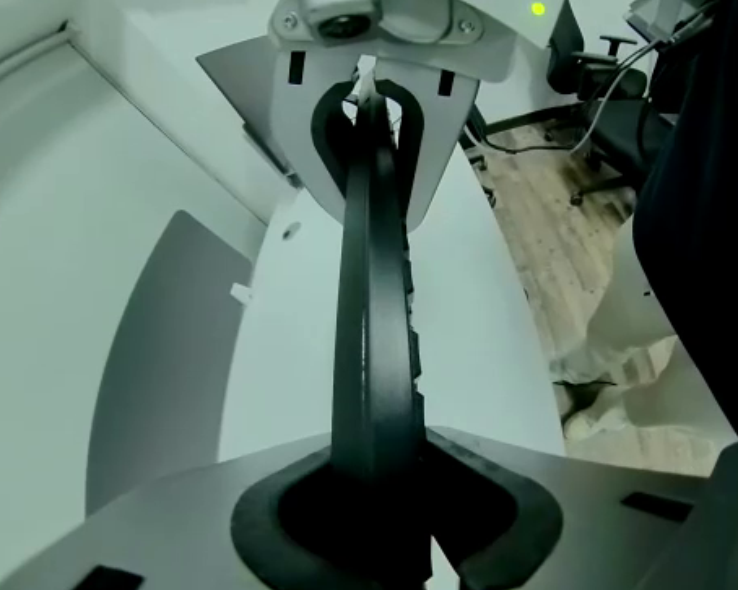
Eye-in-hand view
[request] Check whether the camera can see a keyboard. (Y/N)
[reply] Y
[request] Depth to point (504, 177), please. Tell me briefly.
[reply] Estimated at 133.3cm.
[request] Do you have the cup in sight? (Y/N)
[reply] N
